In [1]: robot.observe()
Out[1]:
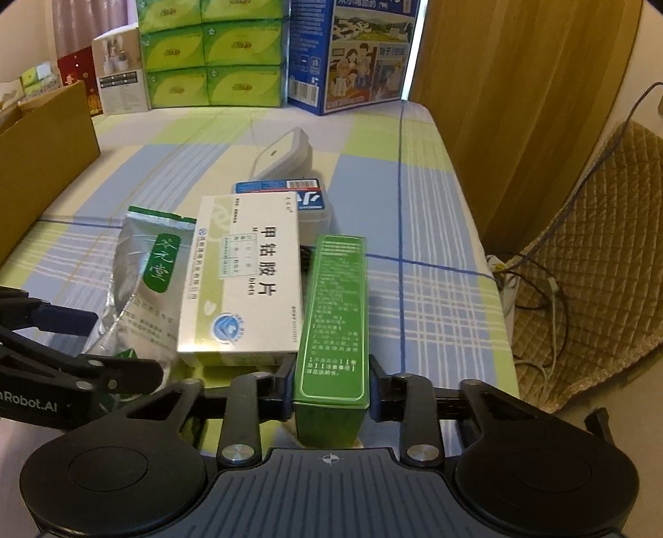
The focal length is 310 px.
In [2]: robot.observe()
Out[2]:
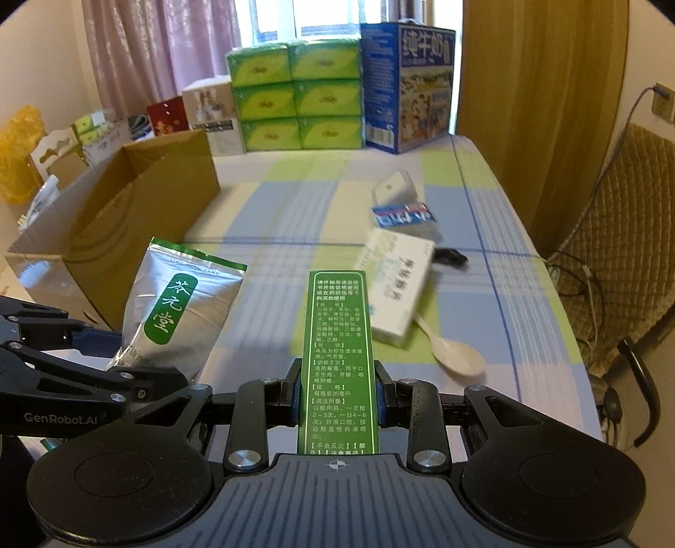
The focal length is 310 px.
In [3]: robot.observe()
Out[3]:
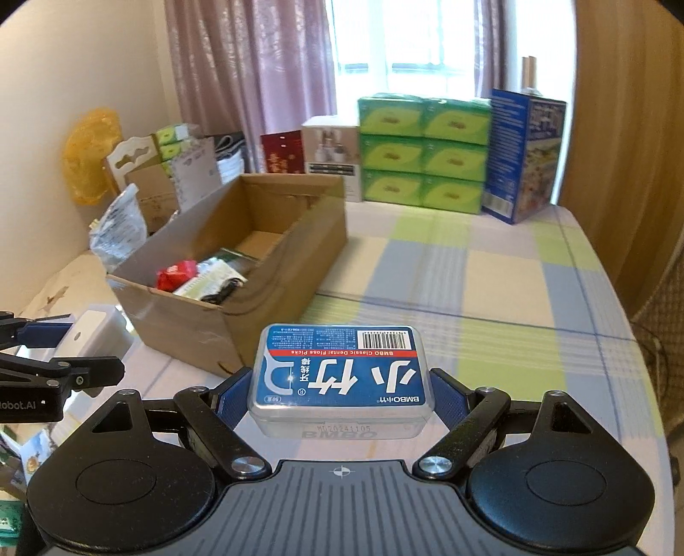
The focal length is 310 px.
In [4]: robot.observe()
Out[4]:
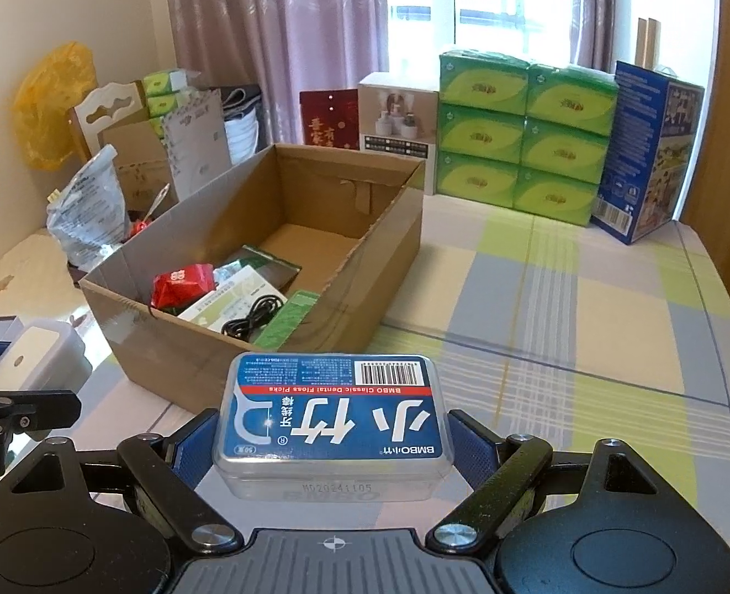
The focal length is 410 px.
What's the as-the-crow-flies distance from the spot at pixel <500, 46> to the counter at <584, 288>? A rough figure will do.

137 centimeters

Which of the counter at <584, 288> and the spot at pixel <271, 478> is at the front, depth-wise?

the spot at pixel <271, 478>

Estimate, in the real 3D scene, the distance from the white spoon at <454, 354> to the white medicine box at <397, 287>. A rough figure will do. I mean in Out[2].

9 centimeters

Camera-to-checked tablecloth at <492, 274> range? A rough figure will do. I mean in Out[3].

48 centimeters

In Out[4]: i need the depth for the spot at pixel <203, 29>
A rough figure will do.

151 centimeters

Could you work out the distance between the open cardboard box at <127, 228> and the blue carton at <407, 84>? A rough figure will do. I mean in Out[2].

54 centimeters

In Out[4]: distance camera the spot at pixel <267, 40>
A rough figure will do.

139 centimeters

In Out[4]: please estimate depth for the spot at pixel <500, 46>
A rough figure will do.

138 centimeters

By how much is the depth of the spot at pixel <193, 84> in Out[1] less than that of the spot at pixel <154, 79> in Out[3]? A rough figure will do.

100 centimeters

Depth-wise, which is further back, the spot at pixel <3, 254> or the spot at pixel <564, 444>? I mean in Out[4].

the spot at pixel <3, 254>

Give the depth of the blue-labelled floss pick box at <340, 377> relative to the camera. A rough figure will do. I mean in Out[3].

13 centimeters

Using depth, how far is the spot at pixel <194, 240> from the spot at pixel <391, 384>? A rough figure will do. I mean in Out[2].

42 centimeters

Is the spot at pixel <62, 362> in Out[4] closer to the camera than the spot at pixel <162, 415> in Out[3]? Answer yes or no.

no

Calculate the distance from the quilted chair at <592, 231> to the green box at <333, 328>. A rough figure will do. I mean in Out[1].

67 centimeters

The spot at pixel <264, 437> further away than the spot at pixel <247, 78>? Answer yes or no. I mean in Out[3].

no

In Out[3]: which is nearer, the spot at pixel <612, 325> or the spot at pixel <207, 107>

the spot at pixel <612, 325>

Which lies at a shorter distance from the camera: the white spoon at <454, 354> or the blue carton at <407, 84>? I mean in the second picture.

the white spoon

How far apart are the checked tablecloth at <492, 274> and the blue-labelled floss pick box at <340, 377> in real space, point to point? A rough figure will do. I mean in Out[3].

44 centimeters

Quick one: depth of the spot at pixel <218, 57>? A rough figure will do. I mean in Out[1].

40 centimeters

